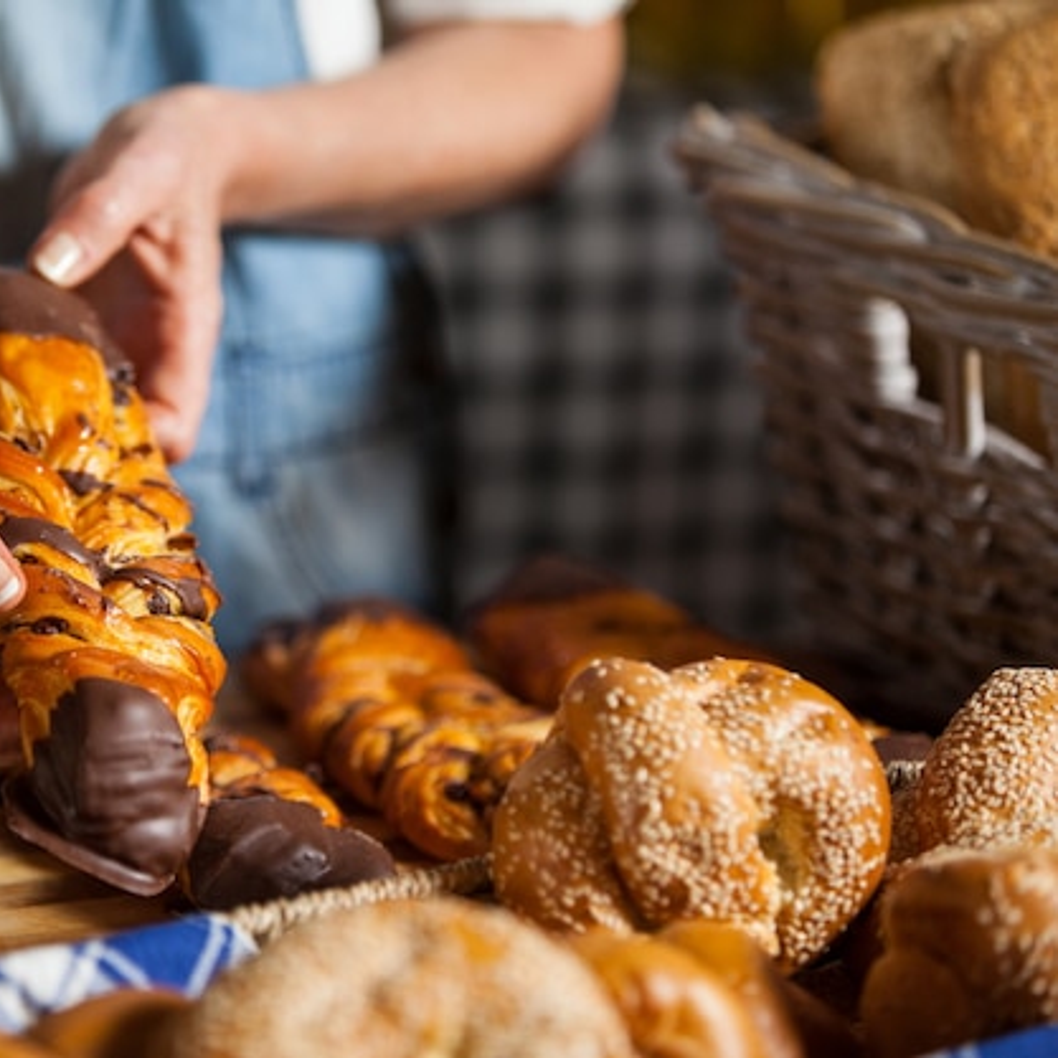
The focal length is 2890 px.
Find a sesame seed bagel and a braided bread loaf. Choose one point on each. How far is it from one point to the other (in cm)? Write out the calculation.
Sesame seed bagel: pixel (696, 805), depth: about 81.8 cm
Braided bread loaf: pixel (84, 577), depth: about 93.2 cm
Difference in the image plane: about 19.0 cm
Depth difference = 93.2 - 81.8 = 11.4 cm
Distance = sqrt(difference in the image plane^2 + depth difference^2) = sqrt(19.0^2 + 11.4^2) = 22.2 cm
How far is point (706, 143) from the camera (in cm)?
118.5
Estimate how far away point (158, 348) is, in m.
1.126
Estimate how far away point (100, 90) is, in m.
1.272
